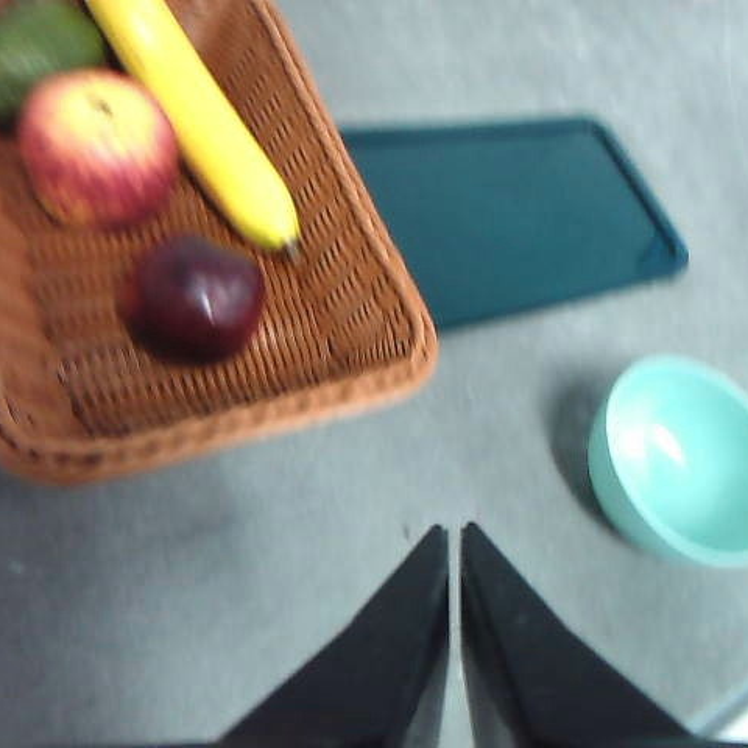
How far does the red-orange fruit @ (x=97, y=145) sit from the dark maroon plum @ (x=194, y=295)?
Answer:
3.3 in
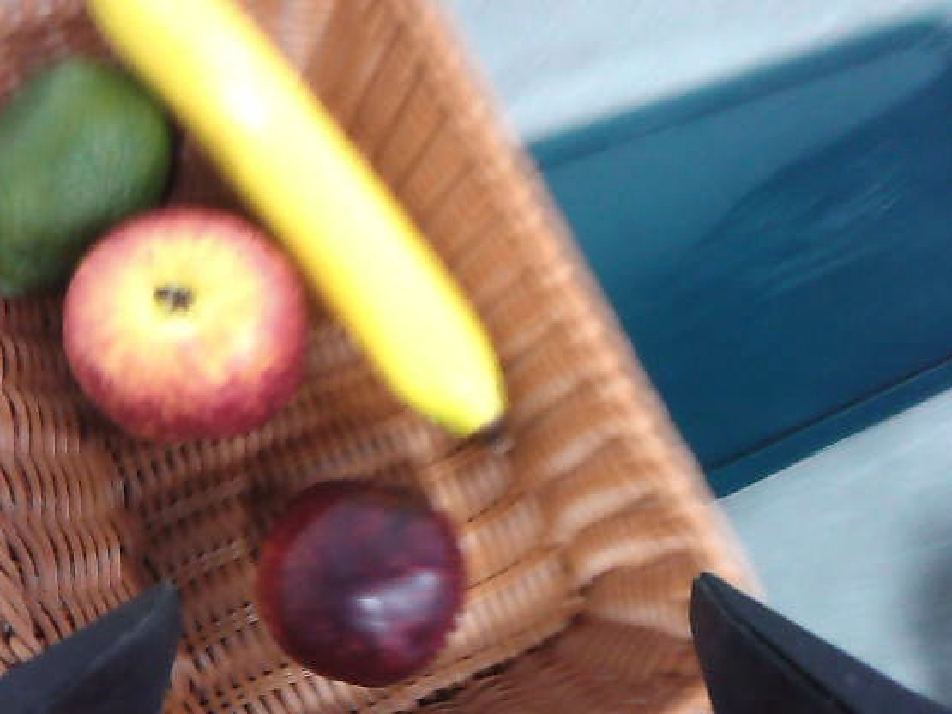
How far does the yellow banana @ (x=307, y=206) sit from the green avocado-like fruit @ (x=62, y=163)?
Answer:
2.9 in
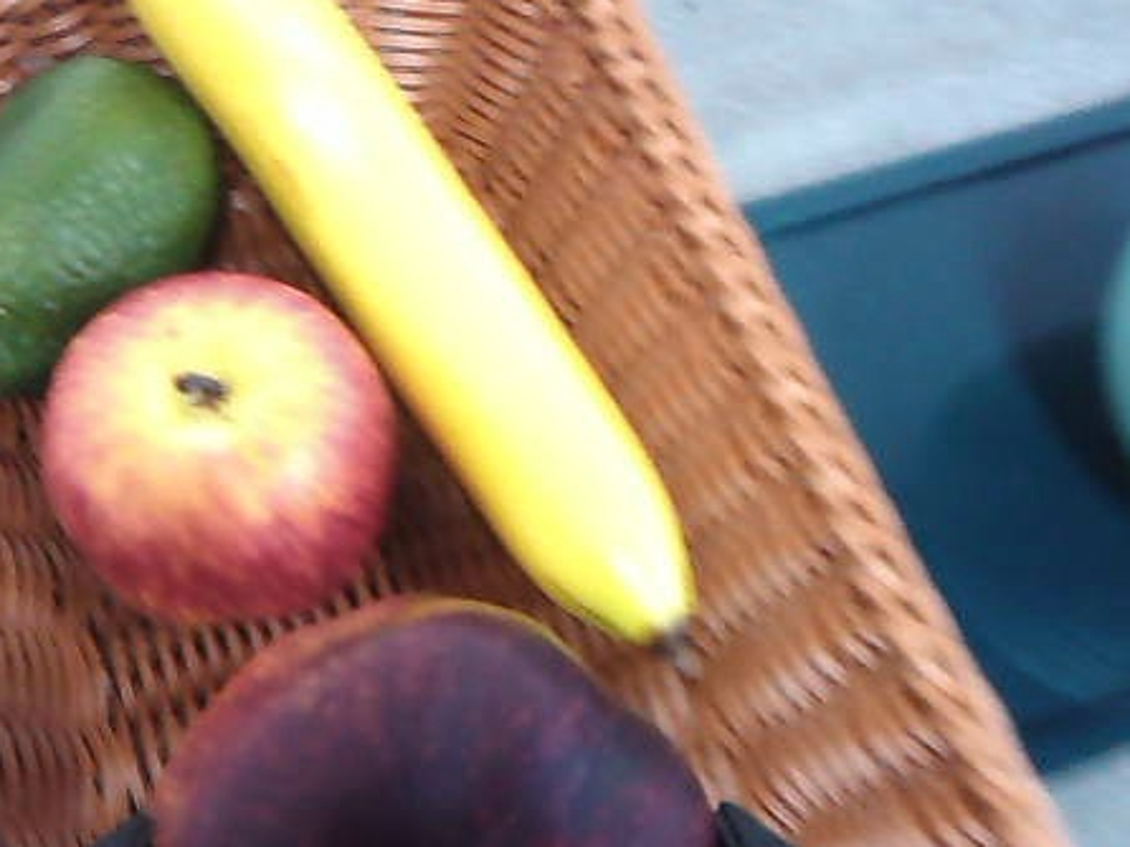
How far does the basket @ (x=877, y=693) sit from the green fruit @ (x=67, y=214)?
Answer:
7.5 in
